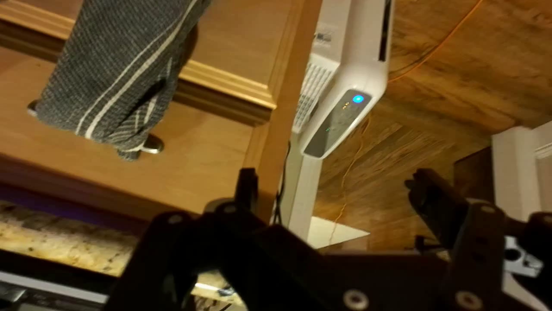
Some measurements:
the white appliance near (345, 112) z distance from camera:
0.77m
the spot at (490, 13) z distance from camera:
0.97m
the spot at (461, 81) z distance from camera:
1.24m
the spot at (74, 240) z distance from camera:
0.25m
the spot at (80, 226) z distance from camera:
0.26m
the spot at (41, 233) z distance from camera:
0.25m
